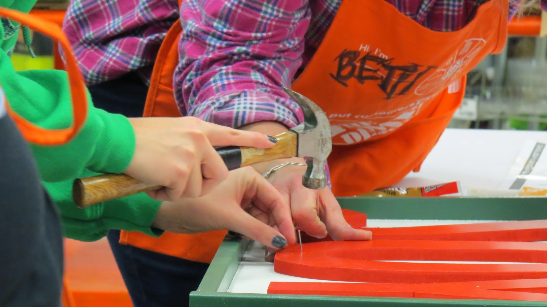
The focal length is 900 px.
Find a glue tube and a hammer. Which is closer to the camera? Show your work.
Glue tube: pixel (419, 191), depth ≈ 150.5 cm
Hammer: pixel (234, 157), depth ≈ 100.5 cm
Comparison: 100.5 < 150.5
Closer: hammer
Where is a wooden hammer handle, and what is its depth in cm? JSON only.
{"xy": [133, 185], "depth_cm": 92.1}
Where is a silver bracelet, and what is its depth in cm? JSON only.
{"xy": [279, 166], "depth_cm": 114.6}
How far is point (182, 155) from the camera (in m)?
0.92
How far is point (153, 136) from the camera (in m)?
0.91
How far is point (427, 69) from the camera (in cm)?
129.7
